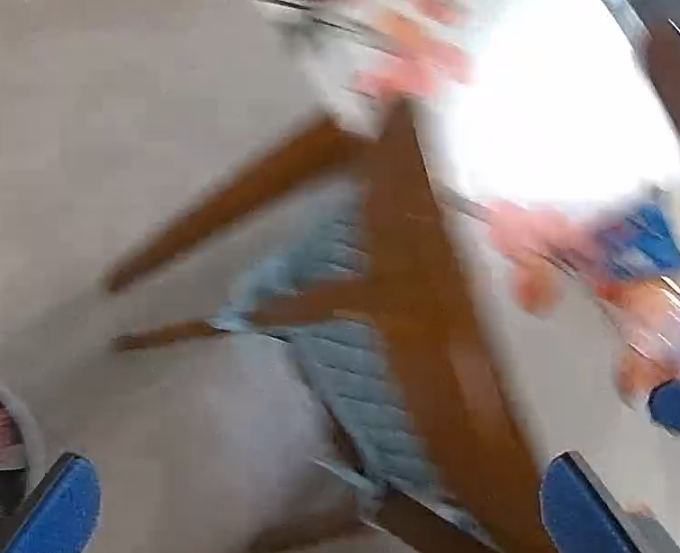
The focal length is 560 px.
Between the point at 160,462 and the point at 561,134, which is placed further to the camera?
the point at 160,462

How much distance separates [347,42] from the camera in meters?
0.378

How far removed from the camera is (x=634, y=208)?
45.9 centimetres

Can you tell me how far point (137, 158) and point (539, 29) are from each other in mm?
763

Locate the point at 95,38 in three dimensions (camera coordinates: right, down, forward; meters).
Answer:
(-0.515, -0.521, 1.039)

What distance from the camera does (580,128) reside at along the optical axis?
56.6 centimetres

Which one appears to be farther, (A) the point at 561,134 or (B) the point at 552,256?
(A) the point at 561,134

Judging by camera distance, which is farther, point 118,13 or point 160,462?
point 118,13

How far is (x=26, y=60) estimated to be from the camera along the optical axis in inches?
36.69

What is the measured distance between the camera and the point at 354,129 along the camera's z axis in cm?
36.6

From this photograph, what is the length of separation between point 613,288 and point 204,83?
0.980 m

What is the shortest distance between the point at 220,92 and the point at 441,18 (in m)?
0.823

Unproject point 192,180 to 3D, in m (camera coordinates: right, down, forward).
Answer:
(-0.293, -0.194, 1.077)

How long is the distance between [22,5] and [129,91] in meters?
0.332

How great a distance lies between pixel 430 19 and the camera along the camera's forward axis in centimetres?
45.1

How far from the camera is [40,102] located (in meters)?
0.930

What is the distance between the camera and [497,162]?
434 mm

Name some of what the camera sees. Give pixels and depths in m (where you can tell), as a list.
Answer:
- white table (572, 132): 0.546 m
- wooden chair (410, 330)
